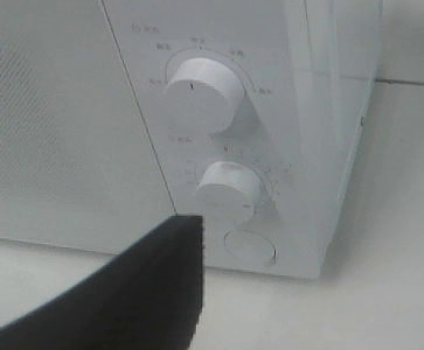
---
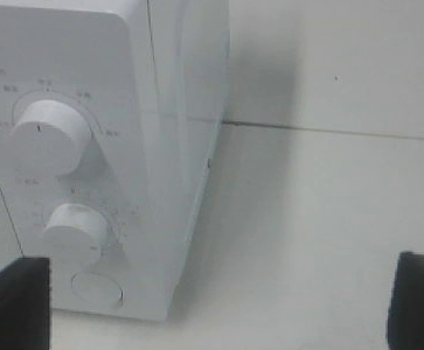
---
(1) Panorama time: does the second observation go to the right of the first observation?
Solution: yes
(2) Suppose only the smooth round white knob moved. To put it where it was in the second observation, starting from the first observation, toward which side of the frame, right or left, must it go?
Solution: left
